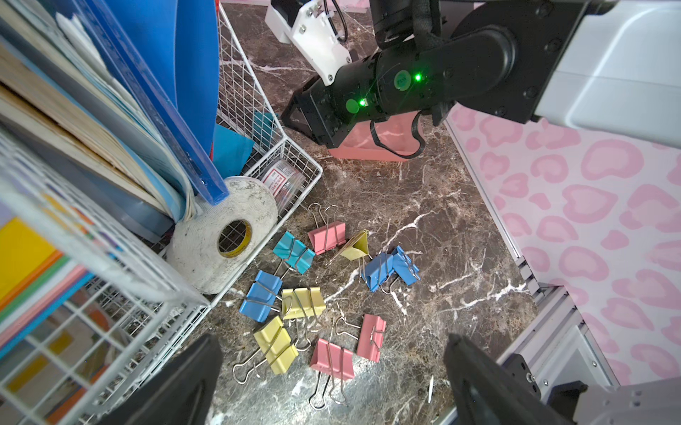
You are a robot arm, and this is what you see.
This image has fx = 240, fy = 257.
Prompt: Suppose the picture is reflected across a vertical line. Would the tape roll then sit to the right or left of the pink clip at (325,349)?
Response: right

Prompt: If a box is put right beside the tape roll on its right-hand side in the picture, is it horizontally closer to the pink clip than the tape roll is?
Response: yes

